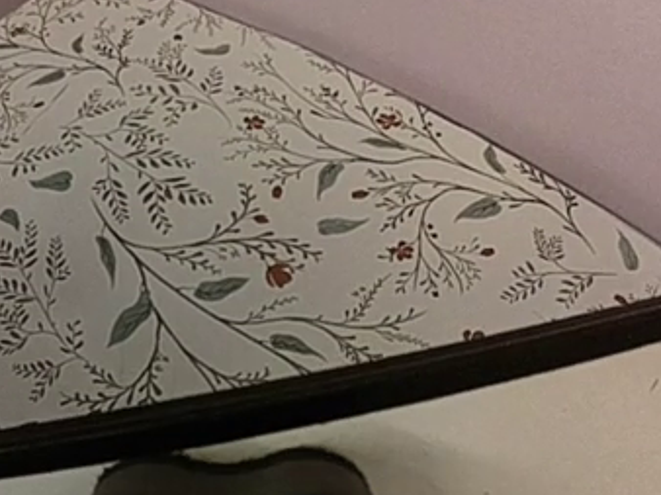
<question>The spot at pixel [315, 366] and the spot at pixel [448, 392]: which is further from the camera?</question>
<answer>It's the spot at pixel [315, 366].</answer>
<question>How far back from the lens is the spot at pixel [331, 4]? (Unit: m)</question>
<answer>Depth: 0.479 meters.</answer>
<question>Between the spot at pixel [2, 4] and the spot at pixel [22, 214], which is further from where the shot was taken?</question>
<answer>The spot at pixel [2, 4], I'd say.</answer>
<question>Length of the straight line joining the spot at pixel [2, 4] and the spot at pixel [22, 214]? (Unit: m)</question>
<answer>Just about 0.326 meters.</answer>
